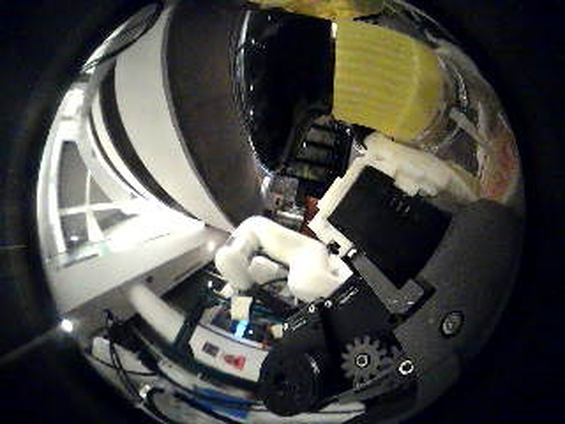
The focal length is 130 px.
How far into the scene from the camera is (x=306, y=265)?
0.851 feet

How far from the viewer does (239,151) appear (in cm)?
239.4

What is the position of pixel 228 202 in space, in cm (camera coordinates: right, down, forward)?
(-106.0, -13.7, 263.1)

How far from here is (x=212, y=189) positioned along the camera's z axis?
2021mm

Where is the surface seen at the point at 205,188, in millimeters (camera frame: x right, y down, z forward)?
(-1122, -313, 1839)

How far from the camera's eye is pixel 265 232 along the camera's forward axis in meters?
0.337

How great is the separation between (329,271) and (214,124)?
2.074 meters

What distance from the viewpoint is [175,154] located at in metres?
1.280

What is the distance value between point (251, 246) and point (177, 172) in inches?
78.13

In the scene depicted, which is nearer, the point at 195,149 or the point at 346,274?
the point at 346,274

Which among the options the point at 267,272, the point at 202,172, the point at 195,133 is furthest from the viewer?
the point at 202,172

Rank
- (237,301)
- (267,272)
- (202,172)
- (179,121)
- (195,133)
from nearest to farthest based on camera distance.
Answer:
(237,301)
(267,272)
(179,121)
(195,133)
(202,172)

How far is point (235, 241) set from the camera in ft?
1.078

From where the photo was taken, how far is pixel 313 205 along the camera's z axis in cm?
290.7

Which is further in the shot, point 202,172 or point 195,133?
point 202,172

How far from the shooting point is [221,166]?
205.5 centimetres

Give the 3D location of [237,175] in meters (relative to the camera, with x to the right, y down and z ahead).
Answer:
(-0.894, -0.688, 2.664)

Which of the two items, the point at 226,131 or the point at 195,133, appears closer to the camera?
the point at 195,133

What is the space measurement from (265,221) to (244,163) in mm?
2724

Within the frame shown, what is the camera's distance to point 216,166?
75.81 inches

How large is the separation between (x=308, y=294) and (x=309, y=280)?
0.103 ft

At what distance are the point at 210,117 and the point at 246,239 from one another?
73.41 inches

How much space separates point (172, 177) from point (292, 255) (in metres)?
2.364
